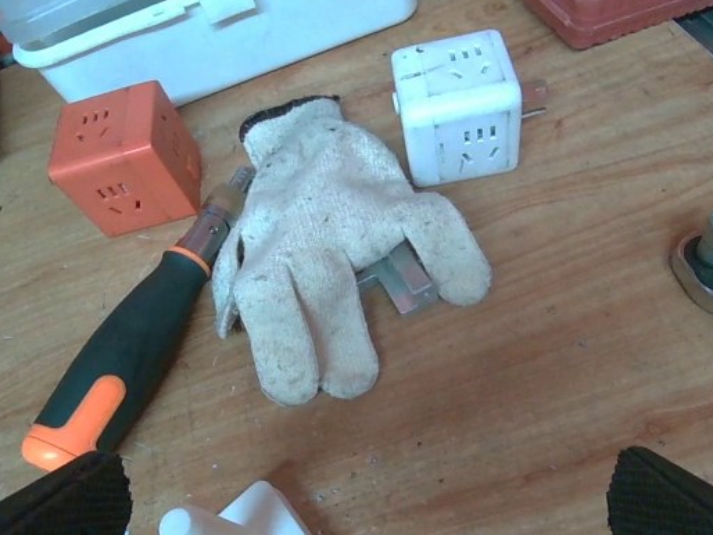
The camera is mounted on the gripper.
Operator: For my lab report, what is the width of the orange cube seen at (125, 154)?
A) 9 cm
B) 15 cm
C) 46 cm
D) 27 cm
Robot: A
Operator: From this photo, how wide is the white socket cube seen at (458, 92)?
A) 6 cm
B) 13 cm
C) 9 cm
D) 4 cm
Robot: A
Operator: Tell me which of the orange-and-black screwdriver and the orange cube seen at (125, 154) sits nearer to the lens.
A) the orange-and-black screwdriver
B) the orange cube
Robot: A
Operator: Please determine how far apart the orange-and-black screwdriver seen at (110, 383) and the white socket cube seen at (458, 92) are.
A) 35 cm
B) 21 cm
Robot: B
Operator: Estimate, in the real 3D scene, the distance from the white work glove seen at (332, 203) to the orange cube seen at (125, 154).
A) 6 cm
B) 12 cm
Robot: B
